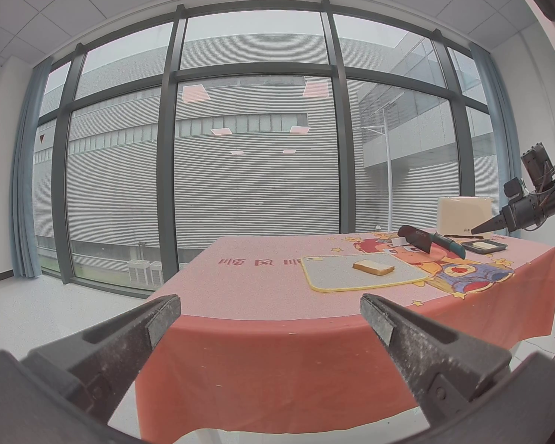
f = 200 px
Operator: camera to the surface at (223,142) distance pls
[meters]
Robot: The depth is 1.475 meters.
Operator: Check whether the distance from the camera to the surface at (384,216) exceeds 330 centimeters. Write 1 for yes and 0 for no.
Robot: 0
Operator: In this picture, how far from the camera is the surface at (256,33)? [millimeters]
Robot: About 1307 millimeters.
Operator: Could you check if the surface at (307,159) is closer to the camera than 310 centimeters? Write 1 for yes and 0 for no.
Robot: 1
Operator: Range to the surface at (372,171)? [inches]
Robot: 60.5 inches or so.
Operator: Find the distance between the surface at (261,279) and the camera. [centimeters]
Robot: About 40.8 centimeters.
